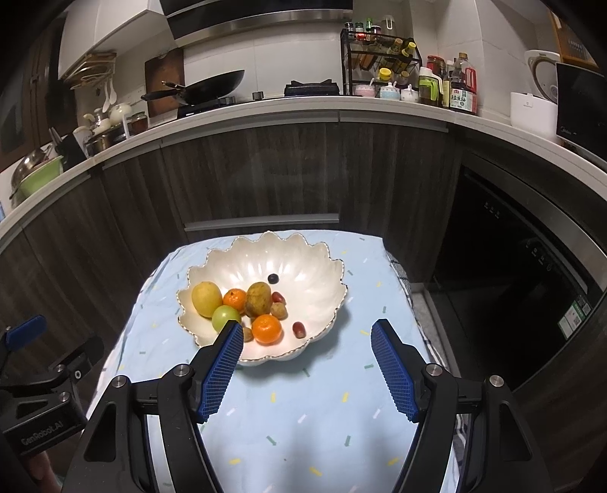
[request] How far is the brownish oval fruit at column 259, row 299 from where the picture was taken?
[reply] 36.3 cm
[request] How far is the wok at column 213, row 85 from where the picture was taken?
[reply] 64.8 cm
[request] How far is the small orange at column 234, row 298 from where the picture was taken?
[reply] 37.4 cm
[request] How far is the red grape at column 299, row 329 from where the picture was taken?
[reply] 34.5 cm
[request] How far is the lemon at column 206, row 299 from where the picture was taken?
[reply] 35.3 cm
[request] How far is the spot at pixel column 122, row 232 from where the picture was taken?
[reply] 80.9 cm
